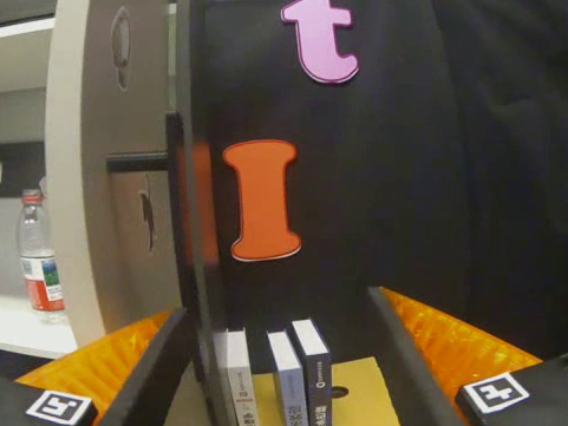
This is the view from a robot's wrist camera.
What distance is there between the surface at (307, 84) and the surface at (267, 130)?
roughly 6.2 in

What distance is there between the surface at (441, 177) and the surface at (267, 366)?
roughly 26.8 in

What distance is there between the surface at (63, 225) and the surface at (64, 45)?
roughly 3.3 in

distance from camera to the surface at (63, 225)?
roughly 5.1 in

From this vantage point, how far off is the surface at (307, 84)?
roughly 32.0 in

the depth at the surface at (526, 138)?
roughly 29.3 in

